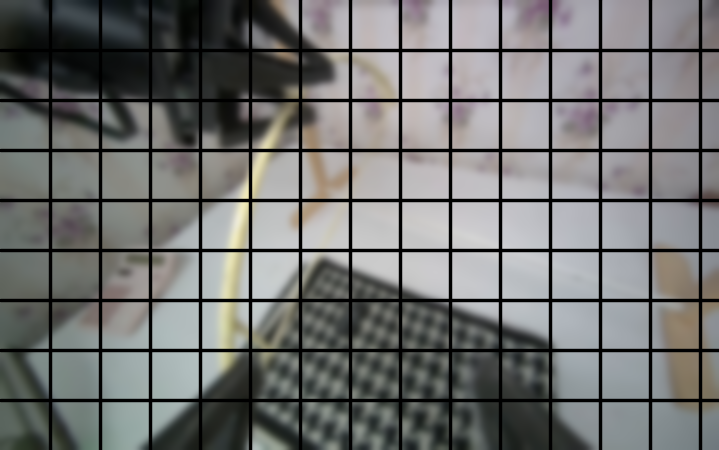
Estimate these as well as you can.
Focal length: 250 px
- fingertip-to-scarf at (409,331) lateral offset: right 6.0 cm
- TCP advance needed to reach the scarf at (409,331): 17.6 cm
